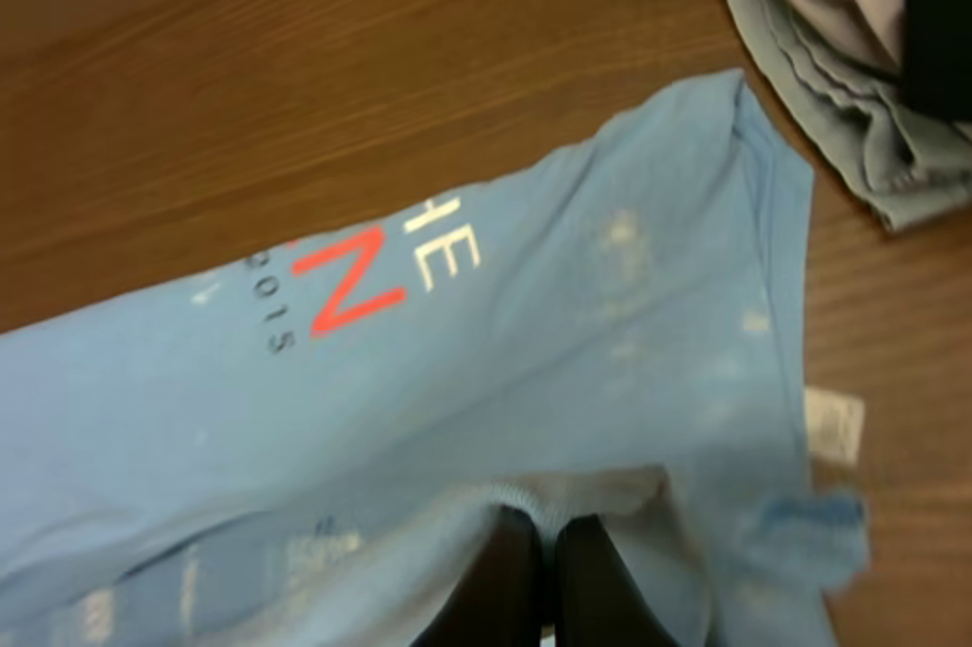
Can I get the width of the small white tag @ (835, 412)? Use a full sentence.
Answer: A grasp on the small white tag @ (835, 412) requires a jaw opening of about 0.8 inches.
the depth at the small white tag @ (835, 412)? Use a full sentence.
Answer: Measured from the camera, the small white tag @ (835, 412) is 9.9 inches away.
